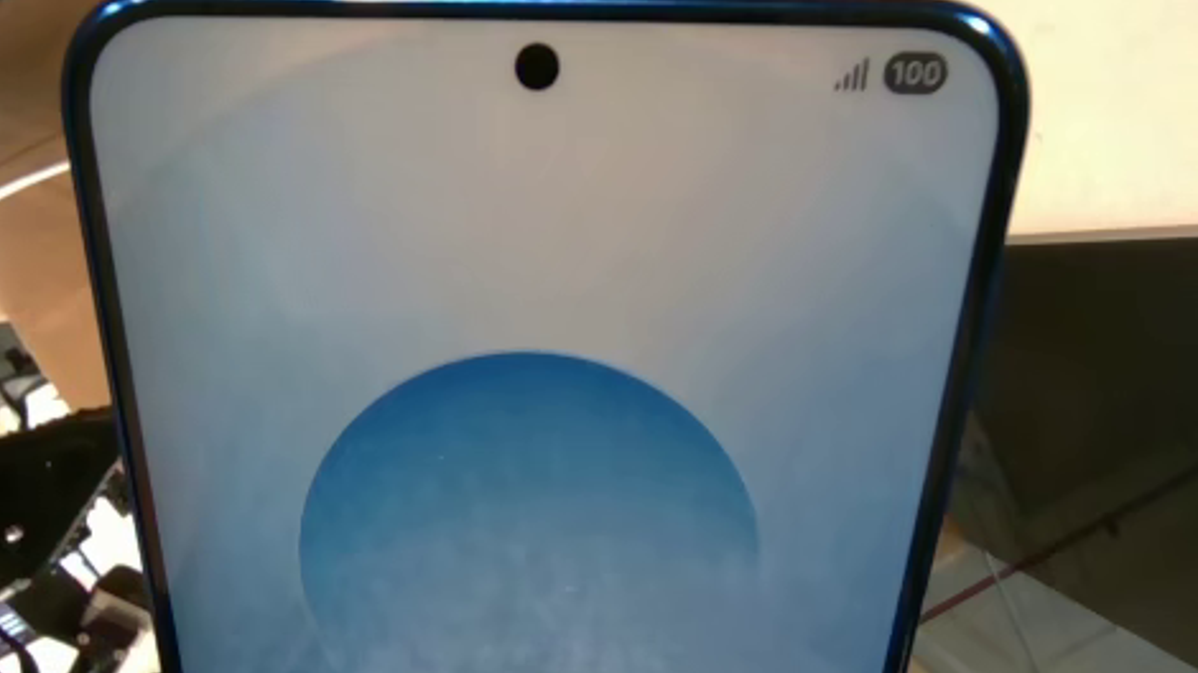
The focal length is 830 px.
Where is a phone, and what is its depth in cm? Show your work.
Position in the image: (544, 248)
Edge pixels: (126, 443), (954, 443)
Size in pixels = 954 - 126 = 828 px
True size ~ 7.4 cm
Depth = focal length * true size / size in pixels = 830 * 7.4 / 828 = 7.4 cm
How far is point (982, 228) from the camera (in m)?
0.066
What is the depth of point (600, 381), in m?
0.072
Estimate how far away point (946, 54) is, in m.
0.062
